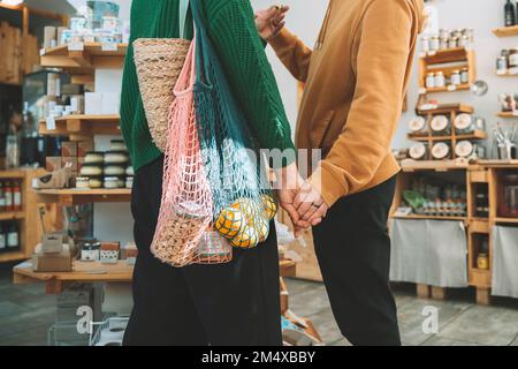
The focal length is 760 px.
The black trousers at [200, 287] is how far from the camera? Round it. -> The camera is 7 ft from the black trousers at [200, 287].
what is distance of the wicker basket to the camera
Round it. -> Close to 7 ft.
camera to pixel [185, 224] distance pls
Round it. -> It's roughly 7 ft from the lens.
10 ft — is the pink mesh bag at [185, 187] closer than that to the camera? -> yes
